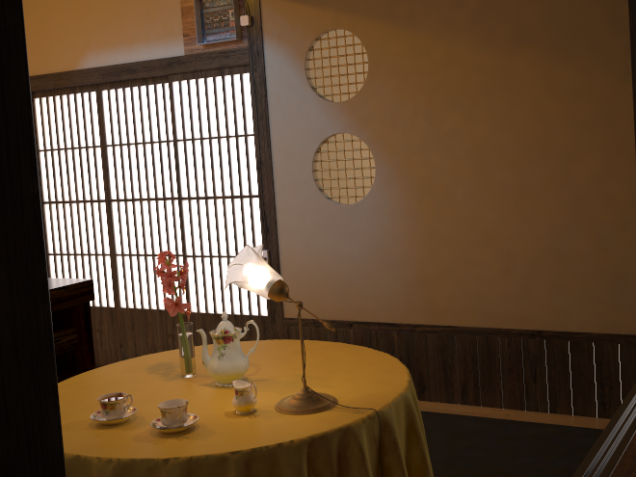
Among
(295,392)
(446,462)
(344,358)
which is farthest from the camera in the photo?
(446,462)

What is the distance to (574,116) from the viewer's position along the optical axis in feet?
13.8

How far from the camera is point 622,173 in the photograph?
13.5 feet

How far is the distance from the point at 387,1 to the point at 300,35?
0.60 meters

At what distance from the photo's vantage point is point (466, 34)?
14.6 ft

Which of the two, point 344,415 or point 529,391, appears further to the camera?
point 529,391

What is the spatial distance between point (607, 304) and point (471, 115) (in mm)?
1204

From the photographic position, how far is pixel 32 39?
20.1ft

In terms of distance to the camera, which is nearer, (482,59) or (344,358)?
(344,358)

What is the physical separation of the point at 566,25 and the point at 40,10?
12.2ft

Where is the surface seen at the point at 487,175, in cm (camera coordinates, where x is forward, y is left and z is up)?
(449, -90, 33)

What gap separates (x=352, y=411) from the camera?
2600 mm

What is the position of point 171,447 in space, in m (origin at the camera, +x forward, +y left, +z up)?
(2.43, 0.41, -0.58)

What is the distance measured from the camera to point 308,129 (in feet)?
16.5

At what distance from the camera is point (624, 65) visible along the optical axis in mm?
4047

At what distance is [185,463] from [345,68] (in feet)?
14.0

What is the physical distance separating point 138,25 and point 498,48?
97.8 inches

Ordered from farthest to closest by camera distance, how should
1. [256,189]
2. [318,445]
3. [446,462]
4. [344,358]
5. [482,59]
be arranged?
[256,189] → [482,59] → [446,462] → [344,358] → [318,445]

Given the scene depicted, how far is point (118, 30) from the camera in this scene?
18.7 ft

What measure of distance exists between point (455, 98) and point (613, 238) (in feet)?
3.61

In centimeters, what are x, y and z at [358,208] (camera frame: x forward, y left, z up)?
(493, -24, 17)

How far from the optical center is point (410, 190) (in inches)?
186
